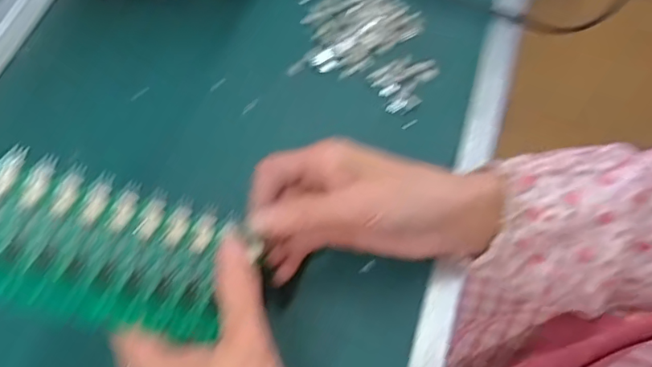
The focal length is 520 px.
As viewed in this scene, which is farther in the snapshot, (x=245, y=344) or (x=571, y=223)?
(x=571, y=223)

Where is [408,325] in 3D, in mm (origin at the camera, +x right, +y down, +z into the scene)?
(51, 90, 334)

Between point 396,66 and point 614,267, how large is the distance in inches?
7.82

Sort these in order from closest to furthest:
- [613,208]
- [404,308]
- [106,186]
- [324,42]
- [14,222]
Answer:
[14,222], [106,186], [613,208], [404,308], [324,42]

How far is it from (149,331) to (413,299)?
0.17m

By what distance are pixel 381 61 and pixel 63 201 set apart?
262mm

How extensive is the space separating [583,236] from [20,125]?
0.40 meters

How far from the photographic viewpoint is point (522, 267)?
1.060 ft

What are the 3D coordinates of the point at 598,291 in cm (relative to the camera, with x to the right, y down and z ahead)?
(15.8, 6.3, 32.3)

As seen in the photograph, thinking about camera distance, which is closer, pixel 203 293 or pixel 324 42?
pixel 203 293

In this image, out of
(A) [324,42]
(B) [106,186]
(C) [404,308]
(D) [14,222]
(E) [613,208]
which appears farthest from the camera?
(A) [324,42]

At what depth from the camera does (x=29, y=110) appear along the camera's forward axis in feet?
1.29

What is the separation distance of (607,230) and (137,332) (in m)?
0.25

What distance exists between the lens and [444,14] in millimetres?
428

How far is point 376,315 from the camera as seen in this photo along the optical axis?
335 mm

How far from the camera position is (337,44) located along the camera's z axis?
416mm

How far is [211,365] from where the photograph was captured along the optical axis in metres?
0.23

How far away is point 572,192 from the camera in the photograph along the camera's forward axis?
0.30m

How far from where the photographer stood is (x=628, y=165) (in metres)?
0.32

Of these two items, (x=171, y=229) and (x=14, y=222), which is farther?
(x=171, y=229)

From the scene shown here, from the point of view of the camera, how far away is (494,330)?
1.582 ft

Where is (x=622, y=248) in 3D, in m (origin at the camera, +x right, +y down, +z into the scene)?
(0.160, 0.036, 0.302)

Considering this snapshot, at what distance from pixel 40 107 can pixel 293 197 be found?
0.815 feet
